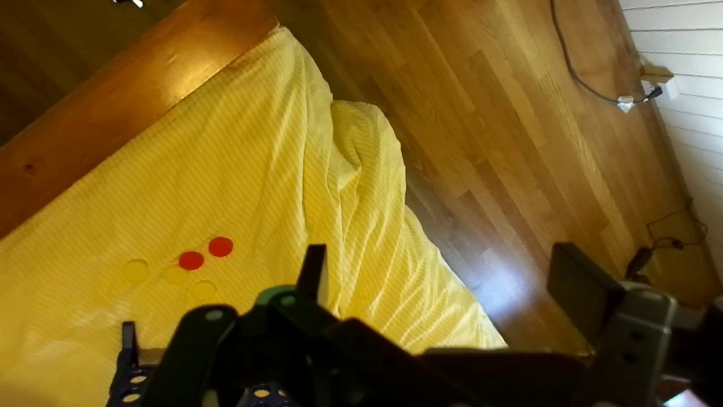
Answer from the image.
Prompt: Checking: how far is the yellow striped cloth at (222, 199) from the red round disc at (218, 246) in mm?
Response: From the yellow striped cloth at (222, 199) to the red round disc at (218, 246) it is 75 mm.

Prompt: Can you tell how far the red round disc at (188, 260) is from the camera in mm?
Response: By my estimate, the red round disc at (188, 260) is 588 mm from the camera.

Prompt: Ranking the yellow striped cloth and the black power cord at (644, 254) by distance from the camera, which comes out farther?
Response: Out of the yellow striped cloth and the black power cord at (644, 254), the one further from the camera is the black power cord.

